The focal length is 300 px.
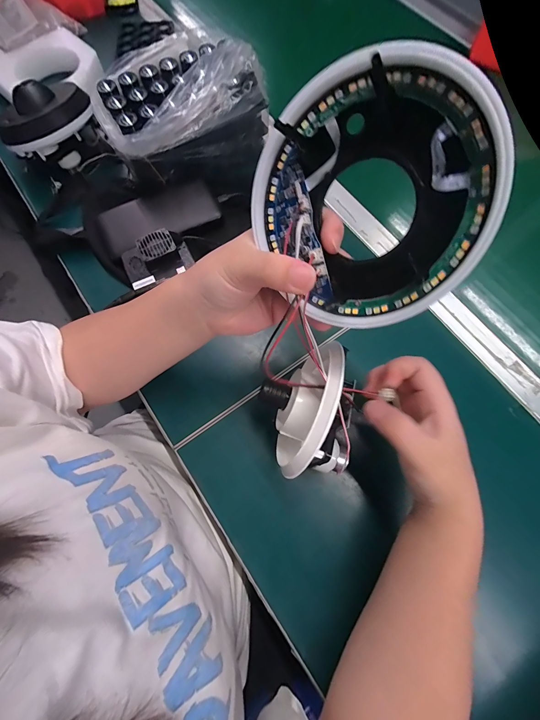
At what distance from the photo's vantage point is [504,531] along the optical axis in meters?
0.36

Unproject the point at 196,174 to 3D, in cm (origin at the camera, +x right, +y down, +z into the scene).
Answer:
(-10.0, -25.3, 40.9)

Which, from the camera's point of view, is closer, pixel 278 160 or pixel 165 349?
pixel 278 160

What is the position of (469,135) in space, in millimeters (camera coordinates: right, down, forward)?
(96, -109, 146)

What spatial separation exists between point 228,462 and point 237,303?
19.7 cm

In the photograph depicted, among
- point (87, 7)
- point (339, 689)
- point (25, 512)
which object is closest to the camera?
point (25, 512)

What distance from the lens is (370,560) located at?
285 millimetres

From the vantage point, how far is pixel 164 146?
1.200 feet

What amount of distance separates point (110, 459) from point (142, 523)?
0.06m

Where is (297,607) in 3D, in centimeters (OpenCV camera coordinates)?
(2.6, 23.4, 28.4)

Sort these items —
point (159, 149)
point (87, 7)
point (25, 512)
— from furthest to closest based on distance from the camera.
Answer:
point (87, 7) > point (159, 149) > point (25, 512)

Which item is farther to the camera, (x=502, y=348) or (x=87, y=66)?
(x=87, y=66)

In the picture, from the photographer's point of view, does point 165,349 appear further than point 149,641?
Yes

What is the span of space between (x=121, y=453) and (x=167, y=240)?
0.24 metres

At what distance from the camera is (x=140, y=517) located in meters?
0.22

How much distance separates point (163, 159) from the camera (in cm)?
38.1

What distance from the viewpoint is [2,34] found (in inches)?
18.58

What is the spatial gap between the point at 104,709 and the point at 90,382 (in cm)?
22.4

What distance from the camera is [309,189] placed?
7.64 inches

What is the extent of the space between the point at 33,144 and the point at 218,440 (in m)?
0.45

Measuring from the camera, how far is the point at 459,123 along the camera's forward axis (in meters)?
0.15

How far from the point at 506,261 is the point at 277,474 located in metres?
0.83

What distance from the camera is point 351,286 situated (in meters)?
0.20
